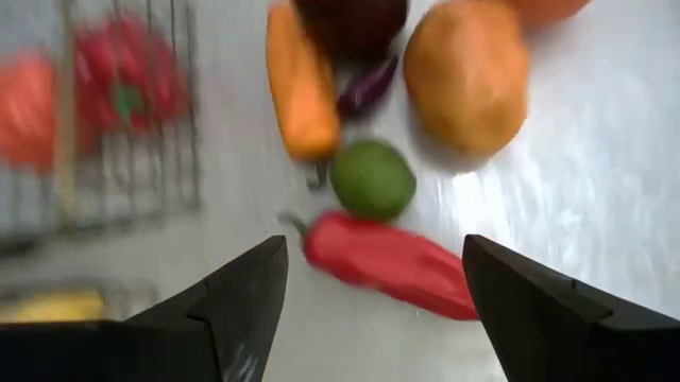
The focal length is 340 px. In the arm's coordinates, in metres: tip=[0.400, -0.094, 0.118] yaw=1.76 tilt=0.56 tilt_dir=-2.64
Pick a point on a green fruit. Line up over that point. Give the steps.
Green fruit: at (372, 174)
Going straight down, the gripper lands at: (394, 253)
Gap right in the picture ≈ -0.012 m
Gap up in the picture ≈ 0.045 m
Picture right, in the arm's axes = (cos(yaw), sin(yaw)) = (cos(1.76), sin(1.76)) = (-0.188, 0.982)
Picture up, in the arm's axes = (-sin(yaw), cos(yaw)) = (-0.982, -0.188)
Move = gap right × picture right + gap up × picture up = -0.012 × (-0.188, 0.982) + 0.045 × (-0.982, -0.188) = (-0.042, -0.020) m
Goal = tip + move = (0.400, -0.094) + (-0.042, -0.020) = (0.358, -0.114) m
Length of the move = √((-0.042)² + (-0.020)²) = 0.047 m
Lined up before the move (within 0.02 m)? 0.047 ≥ 0.02, so no
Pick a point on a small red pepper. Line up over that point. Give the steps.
Small red pepper: at (384, 259)
Going straight down, the gripper lands at: (394, 253)
Gap right in the picture ≈ -0.007 m
Gap up in the picture ≈ -0.004 m
Picture right, in the arm's axes = (cos(yaw), sin(yaw)) = (cos(1.76), sin(1.76)) = (-0.188, 0.982)
Picture up, in the arm's axes = (-sin(yaw), cos(yaw)) = (-0.982, -0.188)
Move = gap right × picture right + gap up × picture up = -0.007 × (-0.188, 0.982) + (-0.004) × (-0.982, -0.188) = (0.005, -0.006) m
Goal = tip + move = (0.400, -0.094) + (0.005, -0.006) = (0.405, -0.100) m
Length of the move = √(0.005² + (-0.006)²) = 0.008 m
Lined up before the move (within 0.02 m)? 0.008 < 0.02, so yes
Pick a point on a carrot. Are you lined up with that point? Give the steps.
Carrot: at (299, 65)
Going straight down, the gripper lands at: (394, 253)
Gap right in the picture ≈ -0.059 m
Gap up in the picture ≈ 0.120 m
Picture right, in the arm's axes = (cos(yaw), sin(yaw)) = (cos(1.76), sin(1.76)) = (-0.188, 0.982)
Picture up, in the arm's axes = (-sin(yaw), cos(yaw)) = (-0.982, -0.188)
Move = gap right × picture right + gap up × picture up = -0.059 × (-0.188, 0.982) + 0.120 × (-0.982, -0.188) = (-0.107, -0.080) m
Goal = tip + move = (0.400, -0.094) + (-0.107, -0.080) = (0.293, -0.174) m
Length of the move = √((-0.107)² + (-0.080)²) = 0.134 m
Lined up (within 0.02 m)? 0.134 ≥ 0.02, so no
